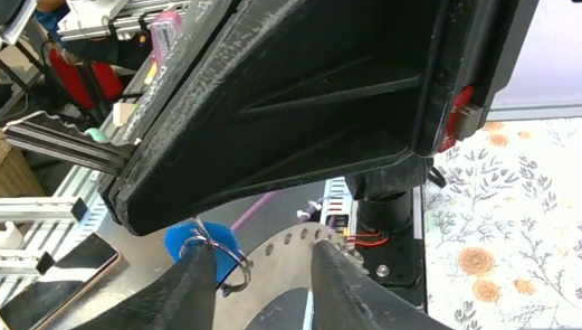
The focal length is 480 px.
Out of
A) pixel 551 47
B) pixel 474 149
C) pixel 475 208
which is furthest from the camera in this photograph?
pixel 551 47

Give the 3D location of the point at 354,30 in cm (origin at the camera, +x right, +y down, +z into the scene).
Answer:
(1.5, -3.2, 11.8)

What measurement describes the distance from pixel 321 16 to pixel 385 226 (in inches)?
19.86

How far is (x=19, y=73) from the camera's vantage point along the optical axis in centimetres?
237.8

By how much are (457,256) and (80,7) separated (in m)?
1.175

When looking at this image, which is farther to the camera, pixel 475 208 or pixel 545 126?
pixel 545 126

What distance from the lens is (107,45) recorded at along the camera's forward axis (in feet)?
4.405

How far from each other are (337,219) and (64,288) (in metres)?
0.373

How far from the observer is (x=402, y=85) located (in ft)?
0.404

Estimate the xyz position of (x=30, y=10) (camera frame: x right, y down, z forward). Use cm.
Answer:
(-26.7, -15.8, 48.7)

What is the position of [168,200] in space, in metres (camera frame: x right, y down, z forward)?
(-0.029, 0.009, 0.113)

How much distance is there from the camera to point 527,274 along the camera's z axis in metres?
0.532

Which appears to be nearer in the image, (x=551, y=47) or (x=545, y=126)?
(x=545, y=126)

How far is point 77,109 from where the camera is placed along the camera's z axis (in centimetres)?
259.9

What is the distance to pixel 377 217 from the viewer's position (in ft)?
1.919

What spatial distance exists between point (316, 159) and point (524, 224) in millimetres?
532

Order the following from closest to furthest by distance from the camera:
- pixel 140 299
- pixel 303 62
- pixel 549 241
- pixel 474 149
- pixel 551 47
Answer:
1. pixel 140 299
2. pixel 303 62
3. pixel 549 241
4. pixel 474 149
5. pixel 551 47

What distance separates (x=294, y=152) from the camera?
5.15 inches

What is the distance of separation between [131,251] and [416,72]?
24.10 inches

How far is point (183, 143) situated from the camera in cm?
10.6

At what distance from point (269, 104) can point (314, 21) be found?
2.1 centimetres

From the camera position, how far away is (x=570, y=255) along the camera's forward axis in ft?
1.775

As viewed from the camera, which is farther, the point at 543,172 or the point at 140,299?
the point at 543,172
